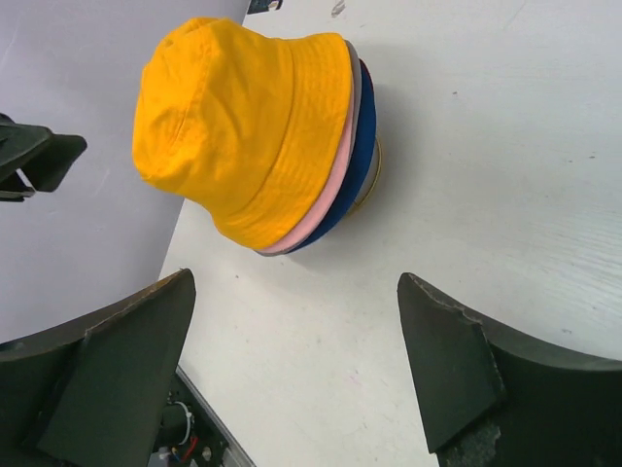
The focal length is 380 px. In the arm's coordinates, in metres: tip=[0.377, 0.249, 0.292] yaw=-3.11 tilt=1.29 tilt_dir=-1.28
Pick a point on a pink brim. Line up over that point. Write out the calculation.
Pink brim: pixel (337, 180)
Going straight down, the gripper lands at: (504, 324)
Error right in the image ≈ -0.085 m
Error up in the image ≈ 0.122 m
Image right, in the arm's axes = (cos(yaw), sin(yaw)) = (cos(-3.11), sin(-3.11)) = (-1.000, -0.032)
Image up, in the arm's axes = (-sin(yaw), cos(yaw)) = (0.032, -1.000)
Move = error right × image right + error up × image up = -0.085 × (-1.000, -0.032) + 0.122 × (0.032, -1.000) = (0.089, -0.119) m
Goal = tip + move = (0.377, 0.249) + (0.089, -0.119) = (0.466, 0.130) m
Length of the move = √(0.089² + (-0.119)²) = 0.149 m
Lined up before moving (within 0.02 m)? 0.149 ≥ 0.02, so no
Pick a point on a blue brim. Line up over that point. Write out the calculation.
Blue brim: pixel (362, 146)
Going straight down, the gripper lands at: (504, 324)
Error right in the image ≈ -0.068 m
Error up in the image ≈ 0.157 m
Image right, in the arm's axes = (cos(yaw), sin(yaw)) = (cos(-3.11), sin(-3.11)) = (-1.000, -0.032)
Image up, in the arm's axes = (-sin(yaw), cos(yaw)) = (0.032, -1.000)
Move = error right × image right + error up × image up = -0.068 × (-1.000, -0.032) + 0.157 × (0.032, -1.000) = (0.073, -0.155) m
Goal = tip + move = (0.377, 0.249) + (0.073, -0.155) = (0.450, 0.094) m
Length of the move = √(0.073² + (-0.155)²) = 0.171 m
Lined up before moving (within 0.02 m)? 0.171 ≥ 0.02, so no
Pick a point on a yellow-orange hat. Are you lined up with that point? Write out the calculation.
Yellow-orange hat: pixel (243, 126)
Going straight down, the gripper lands at: (504, 324)
Error right in the image ≈ -0.113 m
Error up in the image ≈ 0.147 m
Image right, in the arm's axes = (cos(yaw), sin(yaw)) = (cos(-3.11), sin(-3.11)) = (-1.000, -0.032)
Image up, in the arm's axes = (-sin(yaw), cos(yaw)) = (0.032, -1.000)
Move = error right × image right + error up × image up = -0.113 × (-1.000, -0.032) + 0.147 × (0.032, -1.000) = (0.118, -0.143) m
Goal = tip + move = (0.377, 0.249) + (0.118, -0.143) = (0.495, 0.106) m
Length of the move = √(0.118² + (-0.143)²) = 0.185 m
Lined up (within 0.02 m)? 0.185 ≥ 0.02, so no
